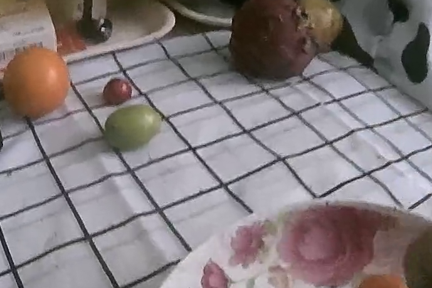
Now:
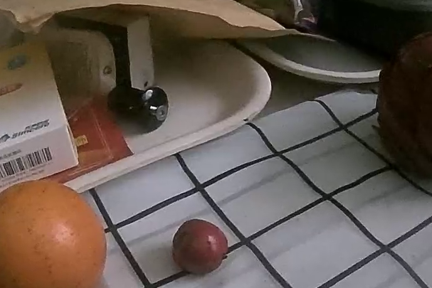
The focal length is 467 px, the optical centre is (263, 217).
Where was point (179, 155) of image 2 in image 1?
[113, 53]
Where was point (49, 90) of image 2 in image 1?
[44, 13]
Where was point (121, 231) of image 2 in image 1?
[76, 86]
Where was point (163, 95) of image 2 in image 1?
[110, 23]
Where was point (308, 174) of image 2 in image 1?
[186, 69]
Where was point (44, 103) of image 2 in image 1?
[42, 19]
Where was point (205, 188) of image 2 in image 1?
[126, 71]
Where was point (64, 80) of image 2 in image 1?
[50, 11]
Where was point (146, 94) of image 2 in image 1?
[100, 22]
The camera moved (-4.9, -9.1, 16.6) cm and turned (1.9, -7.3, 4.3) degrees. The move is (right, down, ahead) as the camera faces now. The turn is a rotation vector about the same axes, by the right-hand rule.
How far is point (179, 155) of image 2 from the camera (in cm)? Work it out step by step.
In image 1: (113, 53)
Lens distortion: too large to triangulate
Depth by eye ≈ 23.5 cm
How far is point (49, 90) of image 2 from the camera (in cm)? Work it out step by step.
In image 1: (44, 13)
Lens distortion: too large to triangulate
Depth by eye ≈ 22.4 cm
